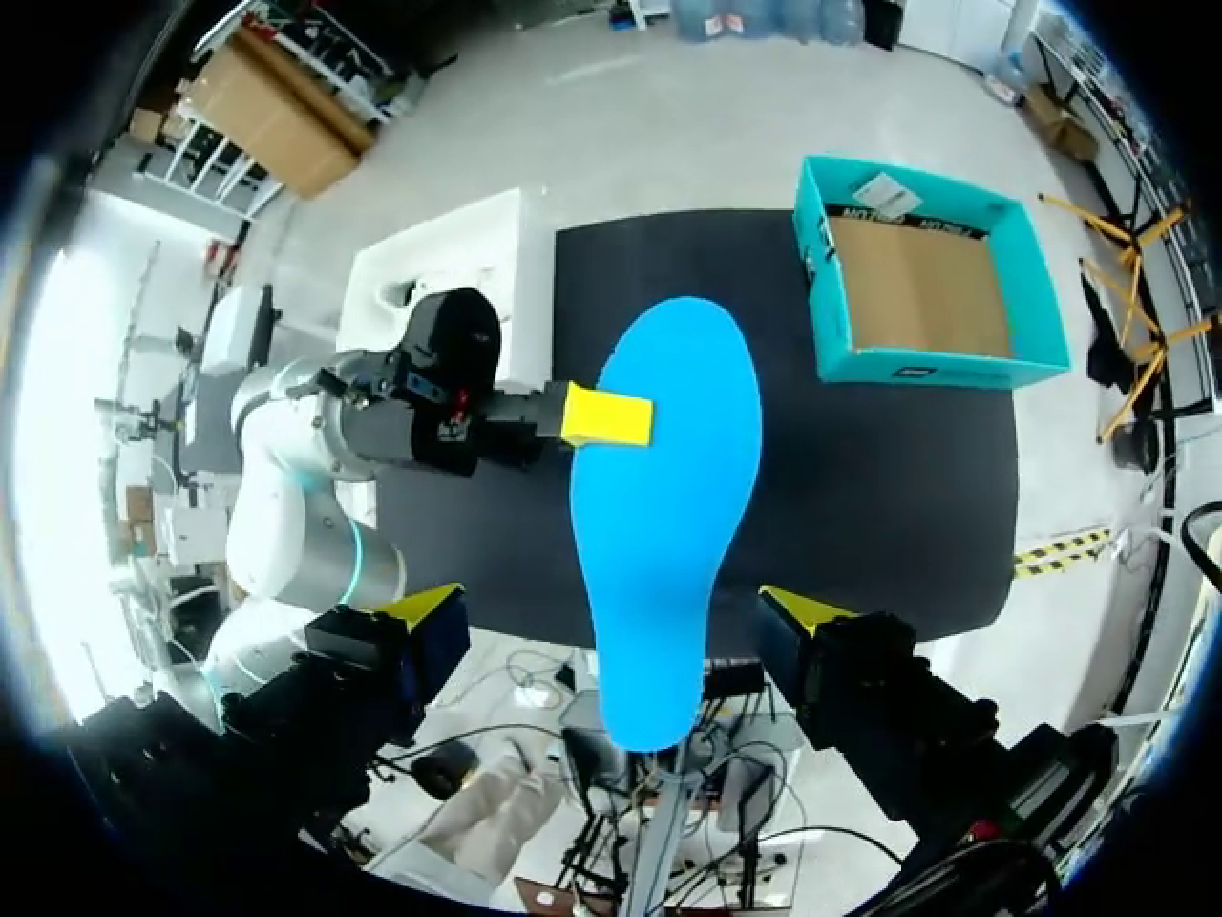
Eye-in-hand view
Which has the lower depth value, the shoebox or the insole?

insole

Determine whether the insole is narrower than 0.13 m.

yep

